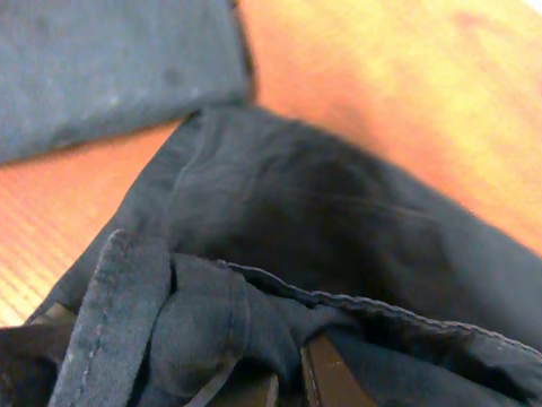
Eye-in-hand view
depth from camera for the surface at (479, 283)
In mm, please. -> 271
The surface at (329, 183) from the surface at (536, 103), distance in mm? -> 244
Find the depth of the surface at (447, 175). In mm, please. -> 301
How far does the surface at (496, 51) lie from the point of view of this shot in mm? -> 351
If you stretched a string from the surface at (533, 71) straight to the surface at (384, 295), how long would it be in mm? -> 289
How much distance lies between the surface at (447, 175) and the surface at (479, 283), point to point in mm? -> 90
